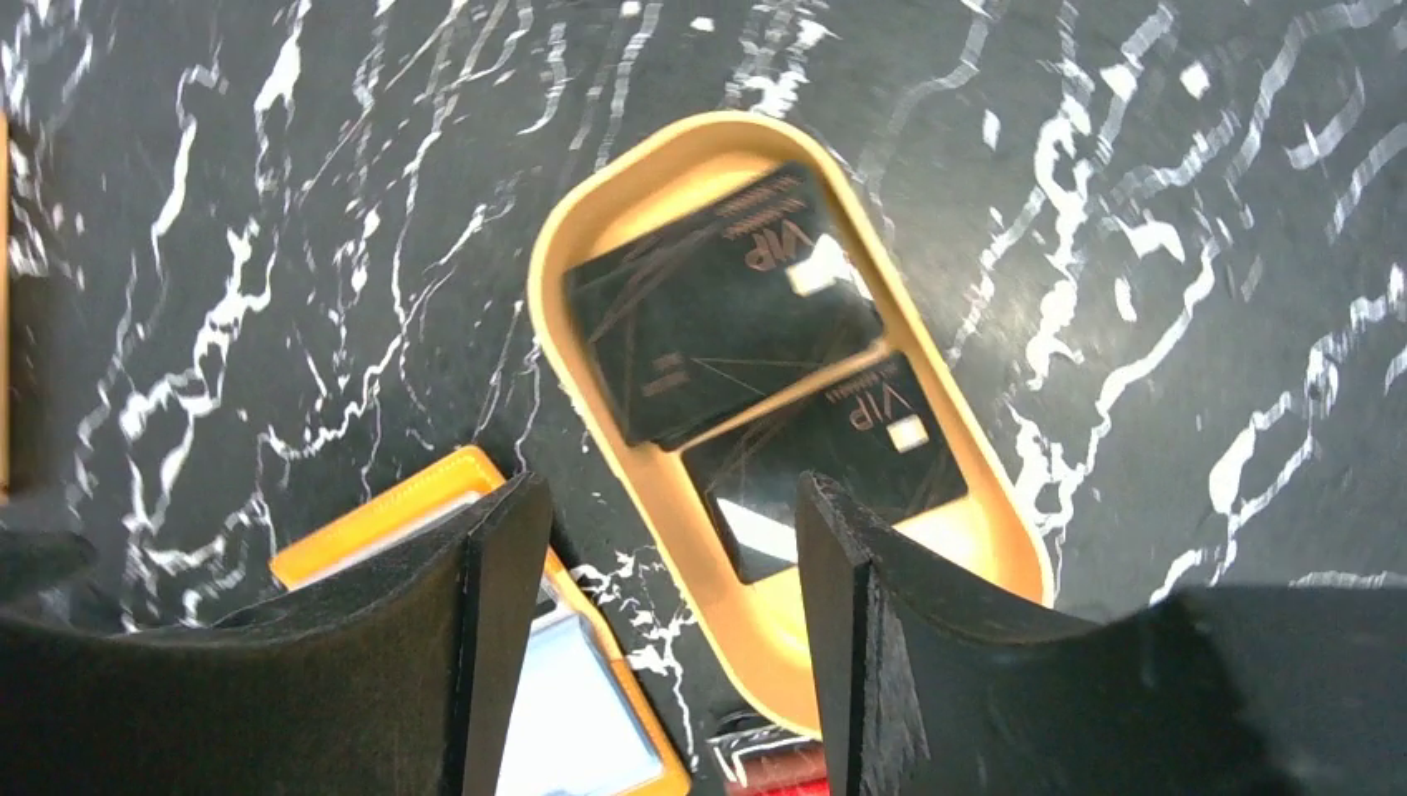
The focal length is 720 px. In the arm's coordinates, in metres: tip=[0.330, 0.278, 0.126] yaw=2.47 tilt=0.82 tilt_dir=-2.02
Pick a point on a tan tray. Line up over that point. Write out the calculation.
Tan tray: at (715, 150)
Spot straight below the gripper: (748, 432)
Gap right in the image ≈ -0.005 m
Gap up in the image ≈ 0.090 m
Image right, in the arm's axes = (cos(yaw), sin(yaw)) = (cos(2.47), sin(2.47)) = (-0.783, 0.622)
Image up, in the arm's axes = (-sin(yaw), cos(yaw)) = (-0.622, -0.783)
Move = gap right × image right + gap up × image up = -0.005 × (-0.783, 0.622) + 0.090 × (-0.622, -0.783) = (-0.052, -0.074) m
Target = tip + move = (0.330, 0.278) + (-0.052, -0.074) = (0.278, 0.204) m
Length of the move = √((-0.052)² + (-0.074)²) = 0.090 m
Lined up before moving (within 0.02 m)? 0.090 ≥ 0.02, so no
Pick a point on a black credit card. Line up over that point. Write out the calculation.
Black credit card: at (856, 431)
Spot straight below the gripper: (748, 432)
Gap right in the image ≈ 0.036 m
Gap up in the image ≈ 0.001 m
Image right, in the arm's axes = (cos(yaw), sin(yaw)) = (cos(2.47), sin(2.47)) = (-0.783, 0.622)
Image up, in the arm's axes = (-sin(yaw), cos(yaw)) = (-0.622, -0.783)
Move = gap right × image right + gap up × image up = 0.036 × (-0.783, 0.622) + 0.001 × (-0.622, -0.783) = (-0.029, 0.022) m
Target = tip + move = (0.330, 0.278) + (-0.029, 0.022) = (0.301, 0.300) m
Length of the move = √((-0.029)² + 0.022²) = 0.036 m
Lined up before moving (within 0.02 m)? 0.036 ≥ 0.02, so no
